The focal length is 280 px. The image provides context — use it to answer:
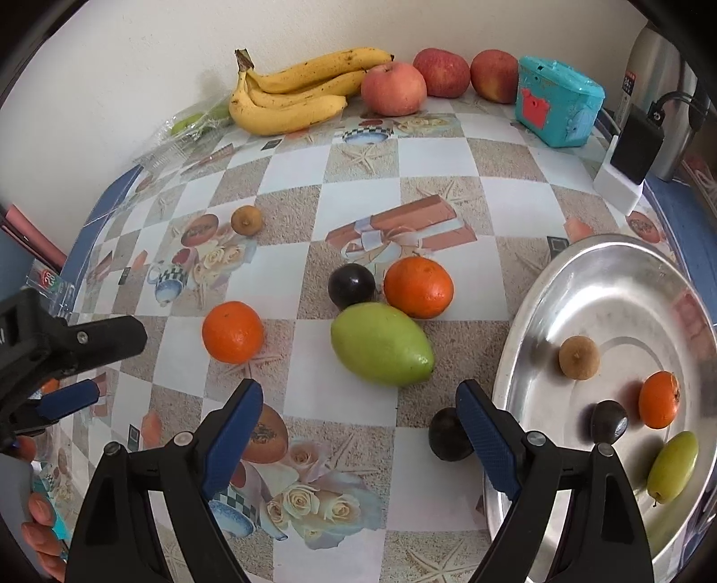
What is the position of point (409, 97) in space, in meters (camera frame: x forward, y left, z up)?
(0.217, -0.054, 0.217)

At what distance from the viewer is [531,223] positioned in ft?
0.542

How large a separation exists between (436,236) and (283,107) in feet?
0.843

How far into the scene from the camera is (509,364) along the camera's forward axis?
0.107m

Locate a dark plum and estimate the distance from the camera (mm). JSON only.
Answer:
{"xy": [351, 285], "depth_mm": 150}

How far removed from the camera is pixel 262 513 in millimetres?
127

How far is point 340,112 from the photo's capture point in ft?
0.843

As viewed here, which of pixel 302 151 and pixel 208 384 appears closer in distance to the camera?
pixel 208 384

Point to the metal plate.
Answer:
[628, 278]

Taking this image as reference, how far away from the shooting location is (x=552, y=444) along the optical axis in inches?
2.47

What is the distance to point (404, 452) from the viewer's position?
13.0cm

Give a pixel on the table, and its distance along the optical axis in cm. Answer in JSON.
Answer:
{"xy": [448, 180], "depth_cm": 19.4}

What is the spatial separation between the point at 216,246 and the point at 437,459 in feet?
0.779

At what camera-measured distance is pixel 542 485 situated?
48 mm

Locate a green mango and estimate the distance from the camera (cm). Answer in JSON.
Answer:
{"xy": [381, 343], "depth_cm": 12.3}

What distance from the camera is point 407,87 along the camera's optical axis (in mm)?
208

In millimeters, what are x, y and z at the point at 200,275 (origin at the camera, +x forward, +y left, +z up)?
(212, 137, 29)

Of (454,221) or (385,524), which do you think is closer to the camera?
(385,524)

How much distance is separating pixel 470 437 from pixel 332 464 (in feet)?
0.263

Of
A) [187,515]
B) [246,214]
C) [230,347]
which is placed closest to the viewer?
[187,515]

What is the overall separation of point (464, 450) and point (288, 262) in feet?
0.541
